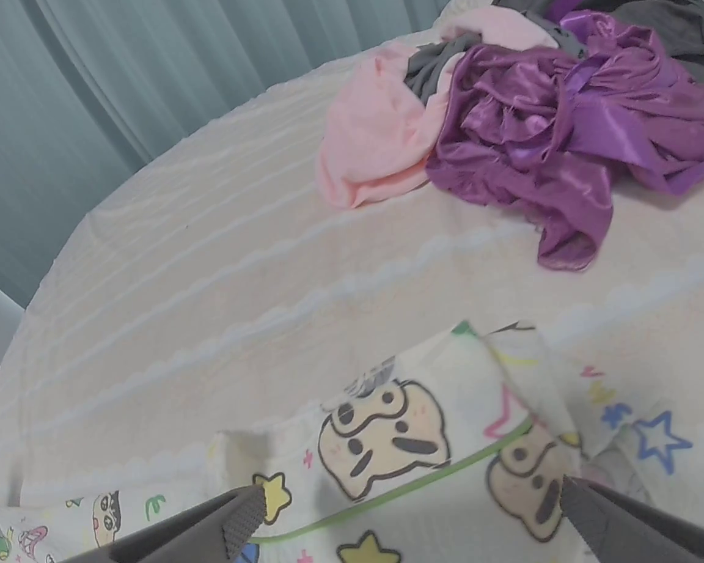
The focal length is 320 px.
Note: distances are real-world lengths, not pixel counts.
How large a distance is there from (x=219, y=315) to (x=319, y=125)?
13.15 inches

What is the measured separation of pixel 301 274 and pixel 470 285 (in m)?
0.12

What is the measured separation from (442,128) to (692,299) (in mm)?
190

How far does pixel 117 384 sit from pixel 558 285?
0.35 metres

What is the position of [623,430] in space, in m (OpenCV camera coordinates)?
(0.106, 0.056, 0.087)

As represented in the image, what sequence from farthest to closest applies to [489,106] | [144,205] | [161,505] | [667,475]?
[144,205] > [489,106] > [161,505] > [667,475]

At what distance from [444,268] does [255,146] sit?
1.493 ft

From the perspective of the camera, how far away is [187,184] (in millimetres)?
552

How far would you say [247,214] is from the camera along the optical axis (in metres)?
0.34

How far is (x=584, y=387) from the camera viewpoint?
4.16 inches

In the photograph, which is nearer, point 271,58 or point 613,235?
point 613,235

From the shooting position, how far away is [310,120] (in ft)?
1.60

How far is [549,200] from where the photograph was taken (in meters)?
0.15

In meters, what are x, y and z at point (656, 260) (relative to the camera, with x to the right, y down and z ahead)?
(0.163, -0.018, 0.125)

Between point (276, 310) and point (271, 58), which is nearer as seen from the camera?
point (276, 310)

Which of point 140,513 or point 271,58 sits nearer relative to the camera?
point 140,513

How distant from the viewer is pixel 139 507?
0.503ft

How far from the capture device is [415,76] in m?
0.26

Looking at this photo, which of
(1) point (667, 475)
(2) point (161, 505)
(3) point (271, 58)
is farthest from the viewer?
(3) point (271, 58)

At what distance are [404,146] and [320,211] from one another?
0.09m

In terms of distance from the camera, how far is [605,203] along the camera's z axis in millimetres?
156

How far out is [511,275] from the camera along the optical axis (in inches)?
6.18

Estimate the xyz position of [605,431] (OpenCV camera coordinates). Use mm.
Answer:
(99, 57, 91)
